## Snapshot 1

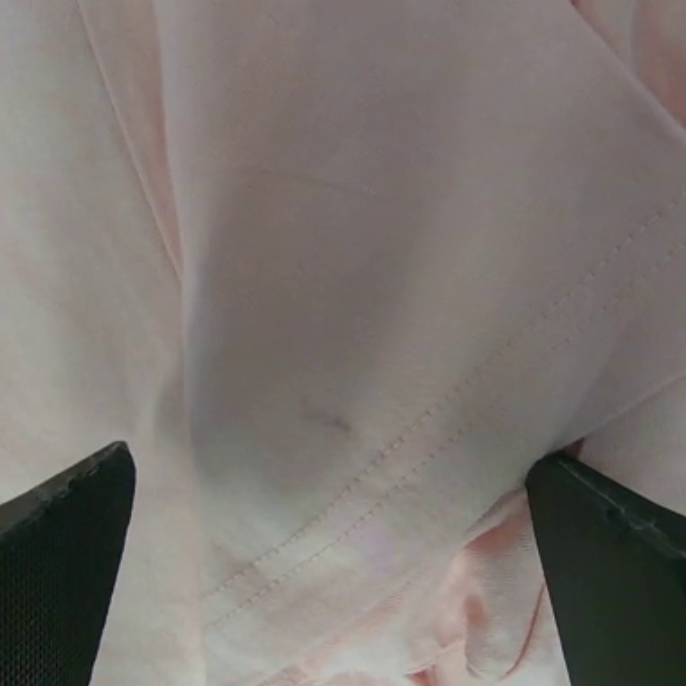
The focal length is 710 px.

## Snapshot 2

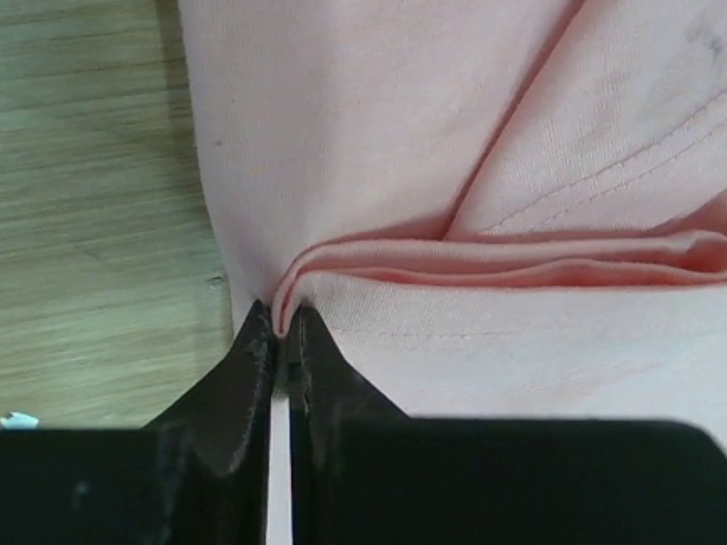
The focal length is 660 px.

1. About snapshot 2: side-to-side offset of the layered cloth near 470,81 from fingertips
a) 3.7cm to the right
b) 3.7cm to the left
a
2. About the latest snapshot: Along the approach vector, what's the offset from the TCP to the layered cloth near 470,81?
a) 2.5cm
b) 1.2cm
a
